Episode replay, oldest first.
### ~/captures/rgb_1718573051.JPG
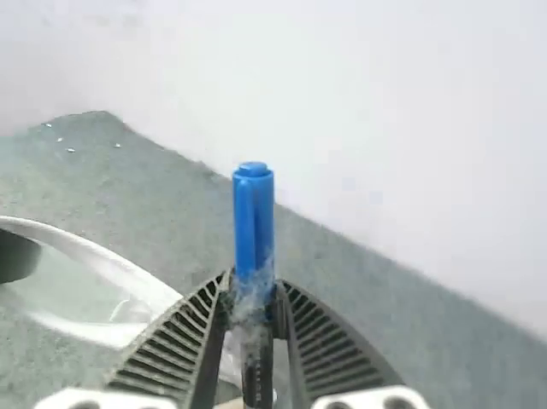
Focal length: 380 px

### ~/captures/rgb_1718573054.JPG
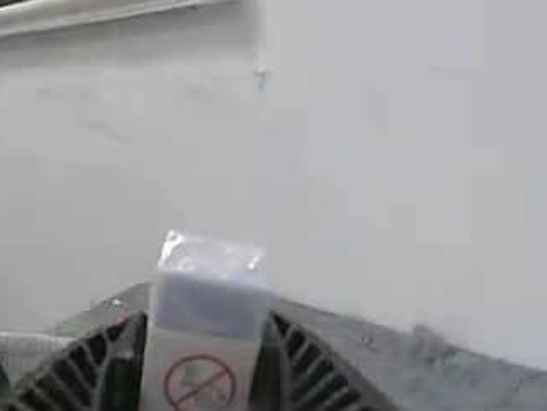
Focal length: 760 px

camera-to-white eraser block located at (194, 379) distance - 11.4 centimetres
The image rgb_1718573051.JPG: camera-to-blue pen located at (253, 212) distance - 11.2 centimetres
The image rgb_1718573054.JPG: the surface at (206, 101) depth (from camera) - 65.3 centimetres
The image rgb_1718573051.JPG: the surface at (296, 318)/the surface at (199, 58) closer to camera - the surface at (296, 318)
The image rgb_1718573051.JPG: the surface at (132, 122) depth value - 66.3 centimetres
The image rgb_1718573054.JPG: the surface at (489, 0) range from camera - 43.6 centimetres
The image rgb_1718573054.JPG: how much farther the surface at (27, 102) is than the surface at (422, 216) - 37.0 centimetres
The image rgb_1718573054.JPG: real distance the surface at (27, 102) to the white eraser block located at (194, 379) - 83.5 centimetres
